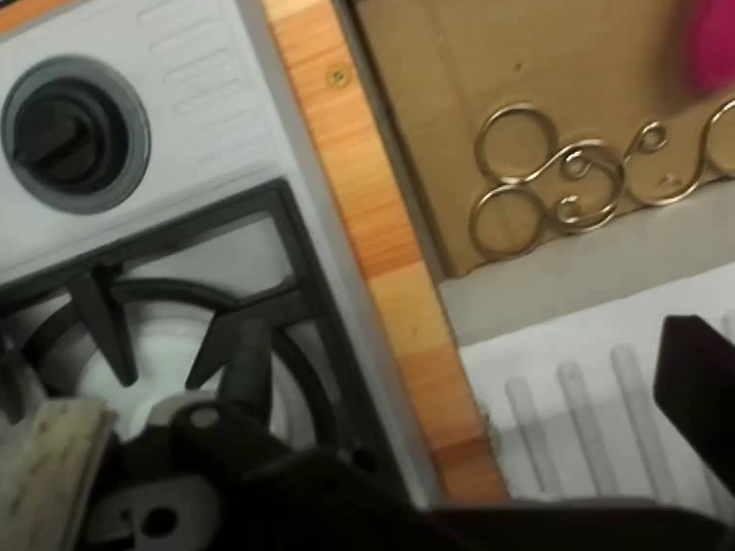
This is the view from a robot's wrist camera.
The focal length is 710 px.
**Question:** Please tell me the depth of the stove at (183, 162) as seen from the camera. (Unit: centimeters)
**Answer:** 22.5 cm

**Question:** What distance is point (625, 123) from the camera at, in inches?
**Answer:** 12.3 in

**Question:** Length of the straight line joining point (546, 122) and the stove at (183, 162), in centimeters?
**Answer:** 16.5 cm

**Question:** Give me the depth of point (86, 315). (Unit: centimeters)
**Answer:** 21.9 cm

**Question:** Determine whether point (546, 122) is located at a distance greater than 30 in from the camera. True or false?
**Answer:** False

